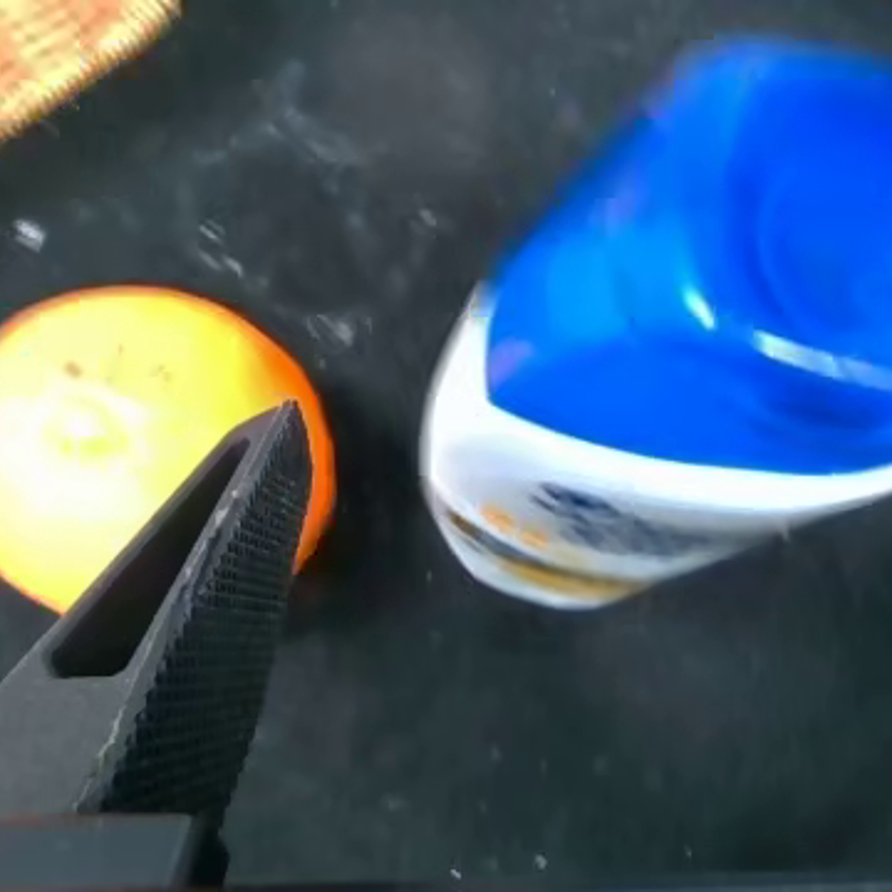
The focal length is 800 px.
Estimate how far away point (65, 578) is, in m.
0.146
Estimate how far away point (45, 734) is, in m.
0.069
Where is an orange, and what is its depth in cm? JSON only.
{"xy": [100, 392], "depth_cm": 14.5}
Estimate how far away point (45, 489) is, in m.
0.141
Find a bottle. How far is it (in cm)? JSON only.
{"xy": [811, 286], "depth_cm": 6.3}
